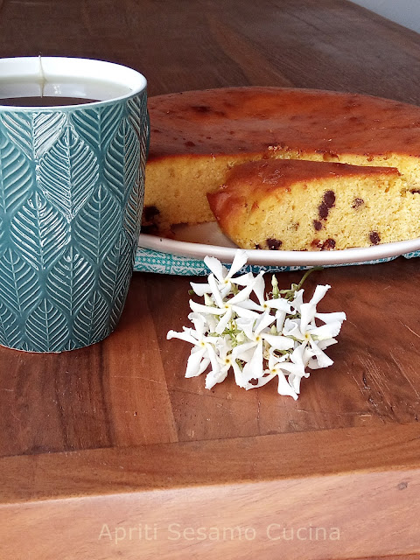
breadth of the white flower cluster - 5.3 cm
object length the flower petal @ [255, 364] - 1.4 cm
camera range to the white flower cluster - 40.2 cm
